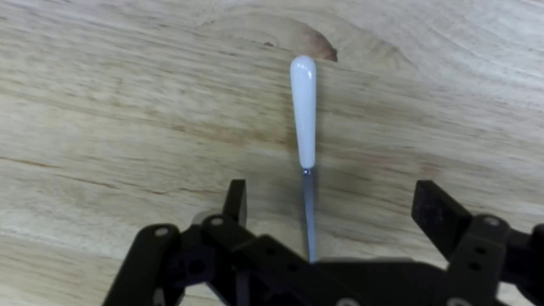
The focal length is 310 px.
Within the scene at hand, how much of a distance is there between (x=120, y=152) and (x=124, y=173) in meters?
0.01

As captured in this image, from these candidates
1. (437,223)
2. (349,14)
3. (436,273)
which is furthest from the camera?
(349,14)

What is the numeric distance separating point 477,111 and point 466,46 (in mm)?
36

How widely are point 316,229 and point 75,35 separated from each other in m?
0.18

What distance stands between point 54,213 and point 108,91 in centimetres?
9.0

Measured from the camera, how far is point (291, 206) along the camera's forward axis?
19.2 cm

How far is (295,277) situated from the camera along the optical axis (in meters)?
0.08

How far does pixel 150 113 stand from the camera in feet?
0.58

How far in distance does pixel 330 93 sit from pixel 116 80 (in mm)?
119

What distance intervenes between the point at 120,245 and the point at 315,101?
15.5 cm

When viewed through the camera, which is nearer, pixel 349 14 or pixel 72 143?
pixel 349 14

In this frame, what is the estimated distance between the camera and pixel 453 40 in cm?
16.3

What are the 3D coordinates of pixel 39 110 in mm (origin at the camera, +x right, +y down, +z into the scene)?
(-135, -26, 180)

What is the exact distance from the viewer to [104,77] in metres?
0.17

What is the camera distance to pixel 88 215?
7.81 inches

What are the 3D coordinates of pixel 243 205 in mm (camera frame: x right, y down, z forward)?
(-13, 23, 140)

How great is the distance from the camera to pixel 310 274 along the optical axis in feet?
0.26

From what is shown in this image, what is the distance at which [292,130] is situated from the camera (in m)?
0.18

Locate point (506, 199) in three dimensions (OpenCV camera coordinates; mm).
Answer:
(140, 27, 187)

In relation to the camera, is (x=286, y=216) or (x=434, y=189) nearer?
(x=434, y=189)

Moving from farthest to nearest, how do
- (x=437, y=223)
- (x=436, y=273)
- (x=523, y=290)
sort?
(x=437, y=223) > (x=523, y=290) > (x=436, y=273)

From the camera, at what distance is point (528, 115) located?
0.17m
